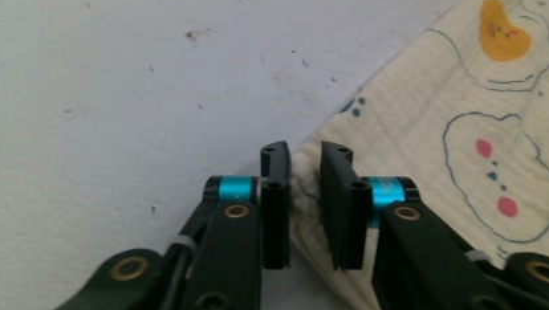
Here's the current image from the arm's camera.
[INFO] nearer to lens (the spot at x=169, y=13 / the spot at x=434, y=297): The spot at x=434, y=297
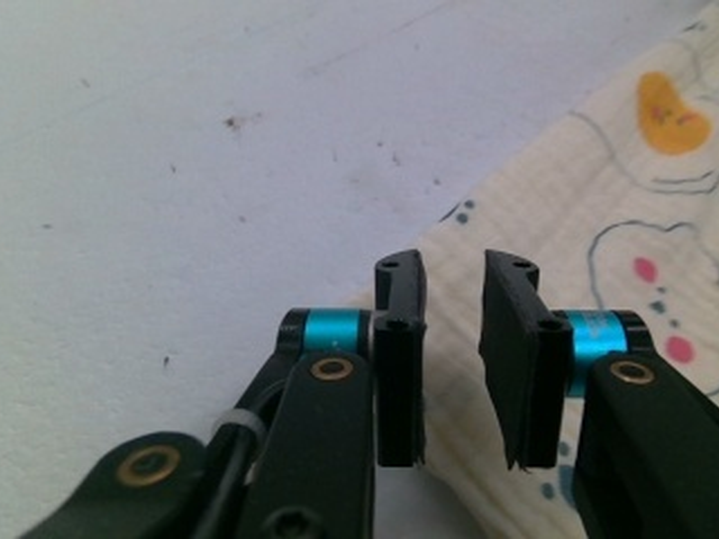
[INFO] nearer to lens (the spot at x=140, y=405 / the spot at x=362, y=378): The spot at x=362, y=378
